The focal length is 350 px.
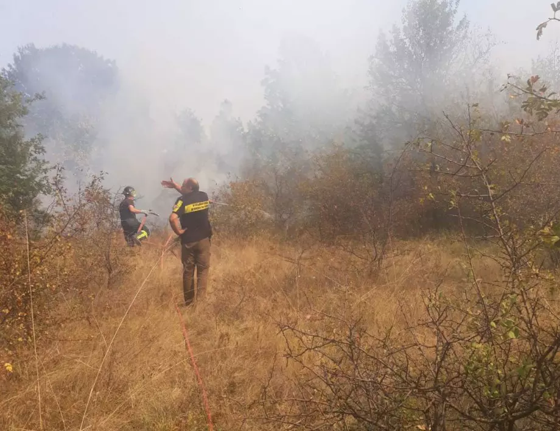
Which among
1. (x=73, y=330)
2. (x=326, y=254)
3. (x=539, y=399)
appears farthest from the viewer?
(x=326, y=254)

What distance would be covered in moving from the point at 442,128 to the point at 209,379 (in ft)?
29.3

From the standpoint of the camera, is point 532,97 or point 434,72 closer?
point 532,97

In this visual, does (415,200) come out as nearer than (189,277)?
No

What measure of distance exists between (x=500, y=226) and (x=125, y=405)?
2309 millimetres

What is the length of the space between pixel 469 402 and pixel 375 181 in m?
8.39

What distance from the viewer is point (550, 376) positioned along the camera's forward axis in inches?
49.6

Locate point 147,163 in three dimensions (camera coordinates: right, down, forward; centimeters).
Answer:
(-855, -335, 2256)

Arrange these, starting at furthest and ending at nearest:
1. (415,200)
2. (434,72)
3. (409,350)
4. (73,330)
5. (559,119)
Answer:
(434,72)
(415,200)
(559,119)
(73,330)
(409,350)

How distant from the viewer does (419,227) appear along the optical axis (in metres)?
8.86

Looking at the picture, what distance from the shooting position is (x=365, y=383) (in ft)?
4.92

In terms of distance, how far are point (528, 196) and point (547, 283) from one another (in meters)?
3.20

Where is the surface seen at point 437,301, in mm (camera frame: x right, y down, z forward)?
(739, 405, 1648)

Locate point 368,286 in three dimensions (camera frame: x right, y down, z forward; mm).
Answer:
(1043, 835, 4133)

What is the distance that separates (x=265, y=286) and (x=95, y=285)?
2.04m

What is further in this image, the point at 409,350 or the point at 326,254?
the point at 326,254

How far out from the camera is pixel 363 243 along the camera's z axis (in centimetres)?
579

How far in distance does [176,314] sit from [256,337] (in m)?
1.05

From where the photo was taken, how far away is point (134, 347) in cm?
270

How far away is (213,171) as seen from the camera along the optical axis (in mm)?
20203

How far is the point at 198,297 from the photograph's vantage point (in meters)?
4.04

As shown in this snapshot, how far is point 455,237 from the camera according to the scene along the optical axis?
664cm

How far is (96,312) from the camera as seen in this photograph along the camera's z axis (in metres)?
3.37
